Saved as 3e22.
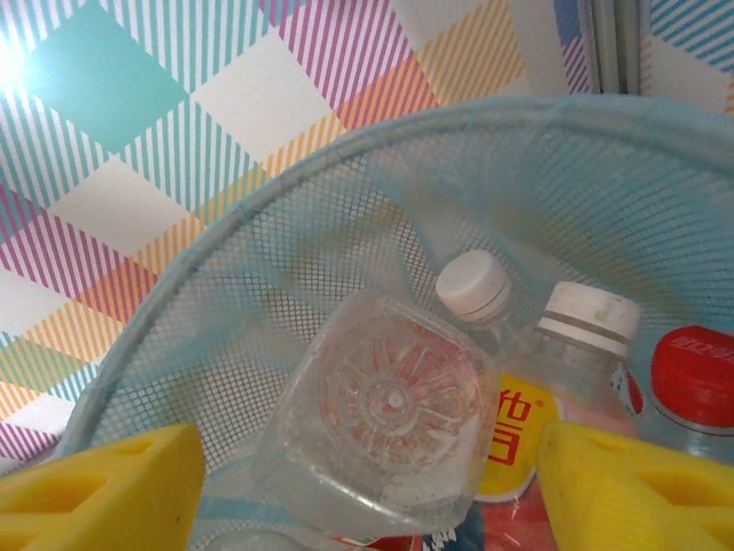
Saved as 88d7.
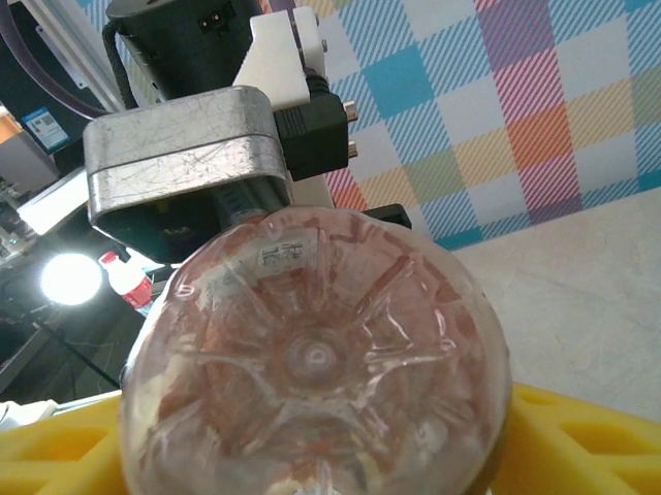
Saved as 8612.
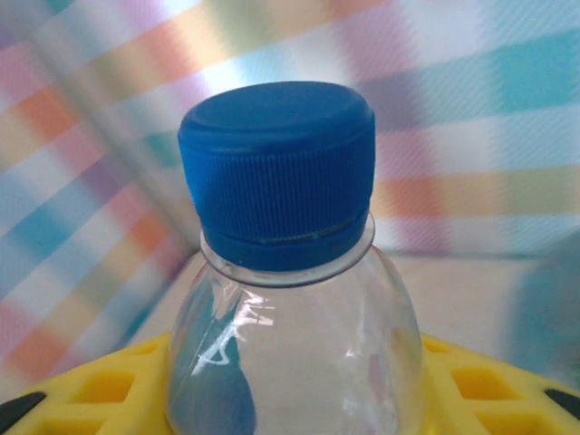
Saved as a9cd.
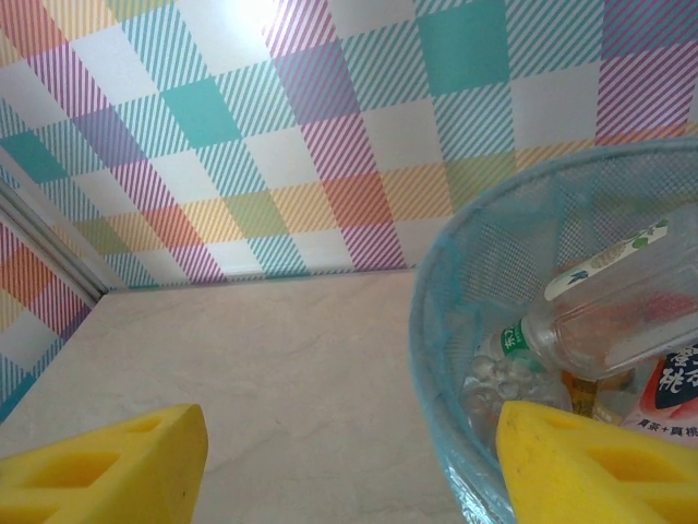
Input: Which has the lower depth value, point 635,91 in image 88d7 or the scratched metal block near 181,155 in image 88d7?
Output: the scratched metal block near 181,155 in image 88d7
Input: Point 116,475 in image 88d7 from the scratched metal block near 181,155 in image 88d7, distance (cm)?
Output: 6cm
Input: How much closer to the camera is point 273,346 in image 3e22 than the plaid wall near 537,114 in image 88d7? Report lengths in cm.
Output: 39cm
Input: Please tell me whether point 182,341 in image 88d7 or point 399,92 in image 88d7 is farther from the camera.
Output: point 399,92 in image 88d7
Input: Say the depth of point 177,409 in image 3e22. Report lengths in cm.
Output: 21cm
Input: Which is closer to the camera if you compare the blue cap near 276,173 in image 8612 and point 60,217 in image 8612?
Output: the blue cap near 276,173 in image 8612
